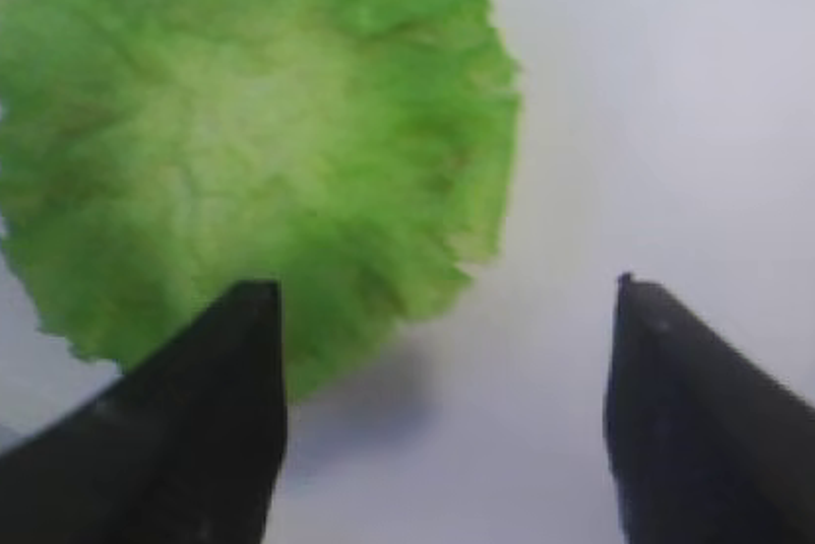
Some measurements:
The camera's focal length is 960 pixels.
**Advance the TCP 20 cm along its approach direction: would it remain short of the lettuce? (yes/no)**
no

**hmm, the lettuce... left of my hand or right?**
left

